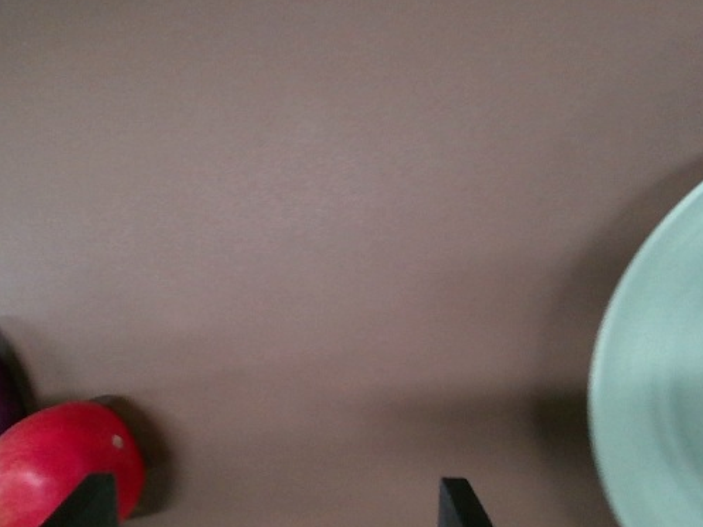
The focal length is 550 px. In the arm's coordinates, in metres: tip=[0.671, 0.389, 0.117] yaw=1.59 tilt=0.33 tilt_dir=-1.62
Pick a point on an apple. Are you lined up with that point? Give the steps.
Apple: pixel (68, 441)
Going straight down, the gripper lands at: (370, 386)
Gap right in the picture ≈ -0.143 m
Gap up in the picture ≈ -0.026 m
Picture right, in the arm's axes = (cos(yaw), sin(yaw)) = (cos(1.59), sin(1.59)) = (-0.019, 1.000)
Picture up, in the arm's axes = (-sin(yaw), cos(yaw)) = (-1.000, -0.019)
Move = gap right × picture right + gap up × picture up = -0.143 × (-0.019, 1.000) + (-0.026) × (-1.000, -0.019) = (0.029, -0.143) m
Goal = tip + move = (0.671, 0.389) + (0.029, -0.143) = (0.700, 0.246) m
Distance to move = √(0.029² + (-0.143)²) = 0.146 m
Lined up (within 0.02 m)? 0.146 ≥ 0.02, so no
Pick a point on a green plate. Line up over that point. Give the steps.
Green plate: pixel (678, 385)
Going straight down, the gripper lands at: (370, 386)
Gap right in the picture ≈ 0.132 m
Gap up in the picture ≈ 0.012 m
Picture right, in the arm's axes = (cos(yaw), sin(yaw)) = (cos(1.59), sin(1.59)) = (-0.019, 1.000)
Picture up, in the arm's axes = (-sin(yaw), cos(yaw)) = (-1.000, -0.019)
Move = gap right × picture right + gap up × picture up = 0.132 × (-0.019, 1.000) + 0.012 × (-1.000, -0.019) = (-0.015, 0.132) m
Goal = tip + move = (0.671, 0.389) + (-0.015, 0.132) = (0.656, 0.521) m
Distance to move = √((-0.015)² + 0.132²) = 0.133 m
Lined up already (within 0.02 m)? 0.133 ≥ 0.02, so no
